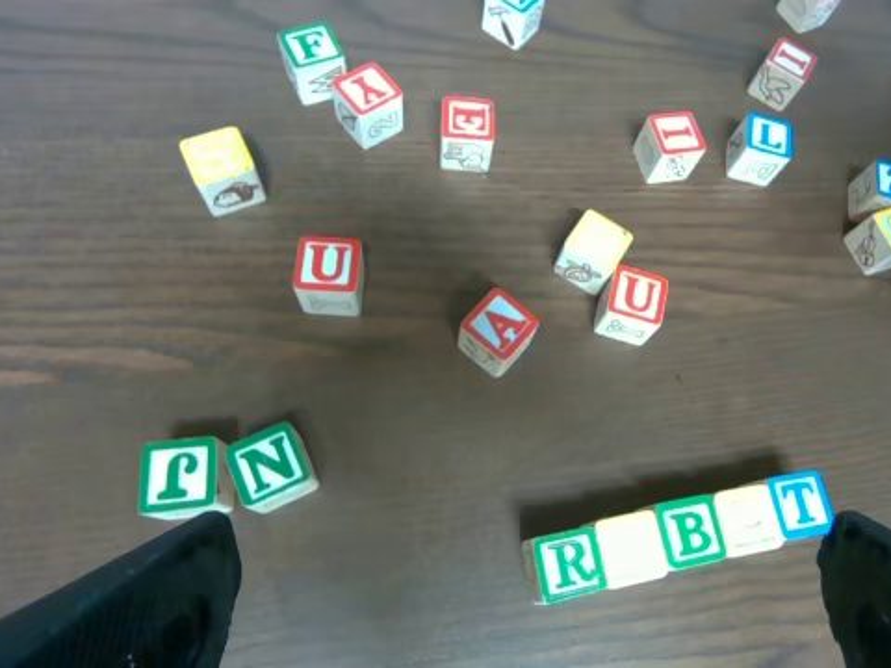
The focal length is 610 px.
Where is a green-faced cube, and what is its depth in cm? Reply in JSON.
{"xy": [188, 490], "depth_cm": 25.2}
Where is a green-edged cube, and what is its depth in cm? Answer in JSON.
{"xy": [310, 54], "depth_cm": 34.4}
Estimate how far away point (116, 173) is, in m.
0.330
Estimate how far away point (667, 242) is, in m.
0.373
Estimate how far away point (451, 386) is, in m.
0.317
